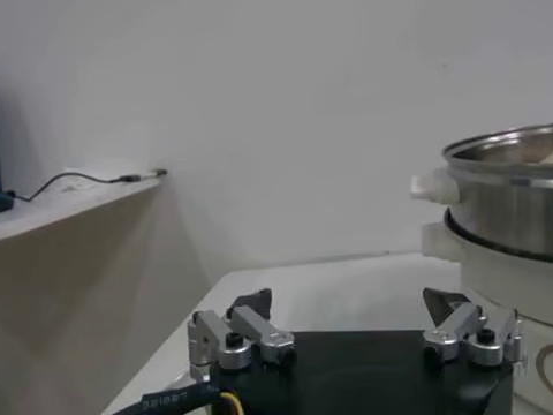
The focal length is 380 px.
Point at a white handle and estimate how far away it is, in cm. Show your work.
Position in the image: (433, 188)
Endpoints: (411, 186), (457, 186)
Size in the image = 457 − 411 = 46 px
True size ≈ 4.6 cm
Distance from the camera = focal length × true size ÷ size in the image = 380 × 4.6 ÷ 46 = 38.0 cm
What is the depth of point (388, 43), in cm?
62.2
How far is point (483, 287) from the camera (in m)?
0.344
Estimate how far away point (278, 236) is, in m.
0.727
